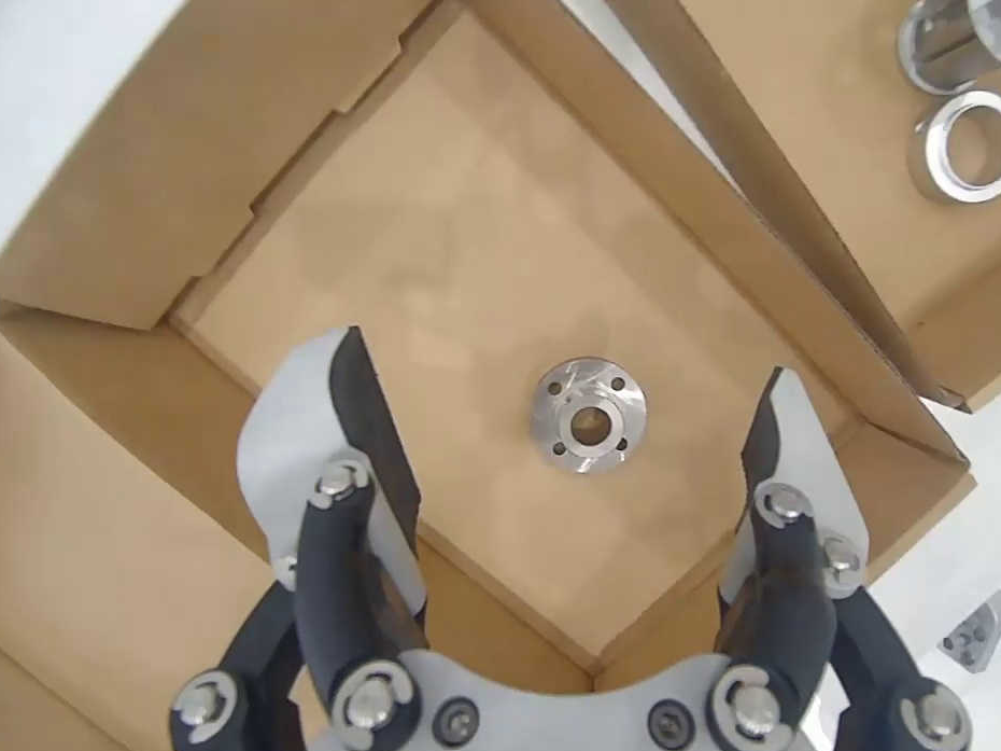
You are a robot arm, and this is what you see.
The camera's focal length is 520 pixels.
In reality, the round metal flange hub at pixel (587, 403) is 5.5 cm wide.
